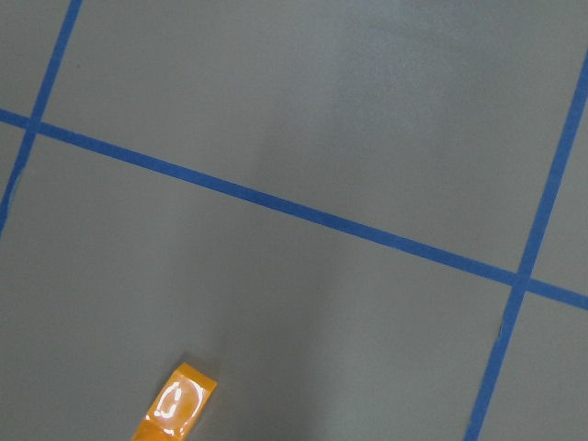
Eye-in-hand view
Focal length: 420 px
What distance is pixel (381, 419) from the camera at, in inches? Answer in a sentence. In camera coordinates, pixel (381, 419) has a depth of 12.5 inches.
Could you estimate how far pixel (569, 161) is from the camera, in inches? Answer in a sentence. Along the camera's viewing axis, pixel (569, 161) is 12.4 inches out.
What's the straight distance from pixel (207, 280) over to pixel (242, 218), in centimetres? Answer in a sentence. As the crow flies, pixel (207, 280) to pixel (242, 218) is 5.6 centimetres.
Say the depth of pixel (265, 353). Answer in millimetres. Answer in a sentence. The camera sees pixel (265, 353) at a depth of 326 millimetres.
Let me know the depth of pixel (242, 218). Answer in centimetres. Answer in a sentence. Along the camera's viewing axis, pixel (242, 218) is 33.0 centimetres out.
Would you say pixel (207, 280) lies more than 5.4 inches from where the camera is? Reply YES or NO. YES
